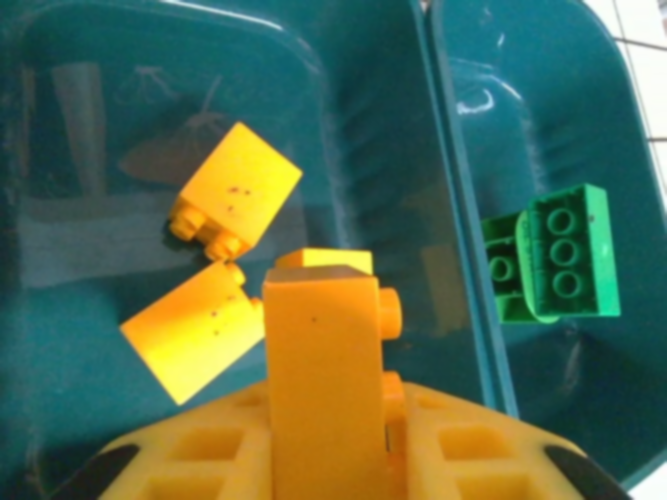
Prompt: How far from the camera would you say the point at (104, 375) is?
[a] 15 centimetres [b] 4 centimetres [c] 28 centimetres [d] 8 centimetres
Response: a

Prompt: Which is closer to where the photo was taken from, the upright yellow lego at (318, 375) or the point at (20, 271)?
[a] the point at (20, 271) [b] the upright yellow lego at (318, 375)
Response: b

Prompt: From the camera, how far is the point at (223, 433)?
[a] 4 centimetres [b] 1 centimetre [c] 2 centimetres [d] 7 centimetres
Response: d

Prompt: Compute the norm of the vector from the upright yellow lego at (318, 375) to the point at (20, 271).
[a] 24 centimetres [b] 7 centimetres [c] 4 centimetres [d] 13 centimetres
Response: d

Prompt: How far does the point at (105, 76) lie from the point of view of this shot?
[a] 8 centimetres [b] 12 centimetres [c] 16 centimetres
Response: c

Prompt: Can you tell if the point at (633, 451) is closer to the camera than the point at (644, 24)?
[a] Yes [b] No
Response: a

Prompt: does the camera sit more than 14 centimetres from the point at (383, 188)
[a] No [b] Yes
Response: b

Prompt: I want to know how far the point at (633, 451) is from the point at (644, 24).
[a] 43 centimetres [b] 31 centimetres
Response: a

